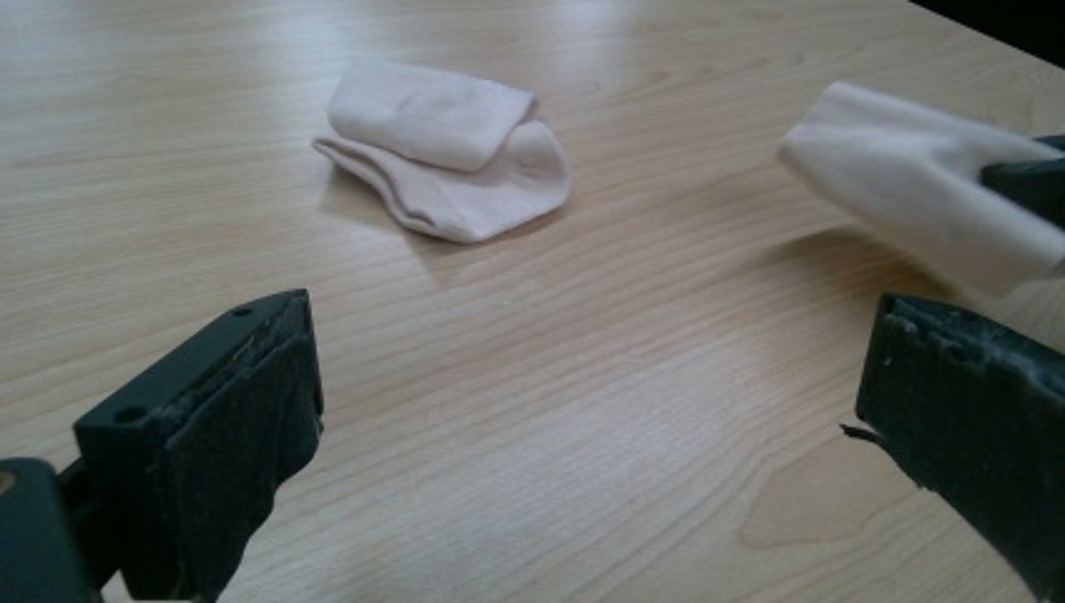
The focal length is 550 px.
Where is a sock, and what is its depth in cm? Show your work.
Position in the image: (890, 157)
Opposite edges: (906, 250), (951, 117)
Size in pixels = √((951 - 906)² + (250 - 117)²) = 140 px
Actual size ≈ 4.4 cm
Depth = focal length × actual size / size in pixels = 550 × 4.4 / 140 = 17.3 cm
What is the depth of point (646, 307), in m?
0.189
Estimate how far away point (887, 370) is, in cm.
8.1
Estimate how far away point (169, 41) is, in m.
0.273
